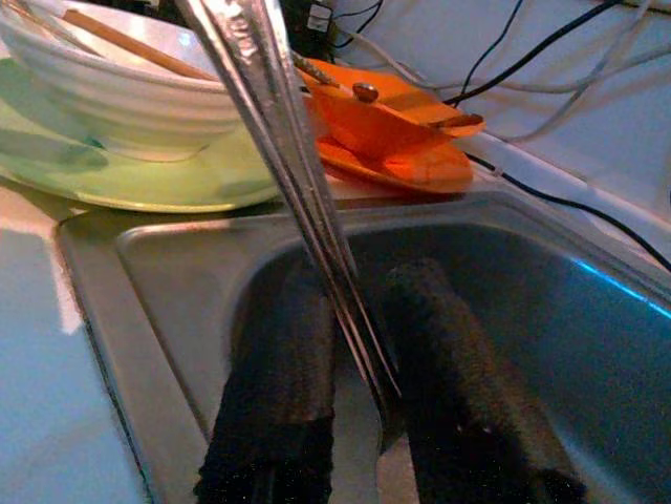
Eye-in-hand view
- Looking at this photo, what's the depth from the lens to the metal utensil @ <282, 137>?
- 7.1 cm
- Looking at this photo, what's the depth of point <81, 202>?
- 20.5 cm
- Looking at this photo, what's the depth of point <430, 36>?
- 54.0 cm
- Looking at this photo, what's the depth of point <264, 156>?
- 7.3 cm
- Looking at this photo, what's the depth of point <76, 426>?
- 12.1 cm
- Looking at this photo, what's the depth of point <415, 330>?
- 7.7 cm
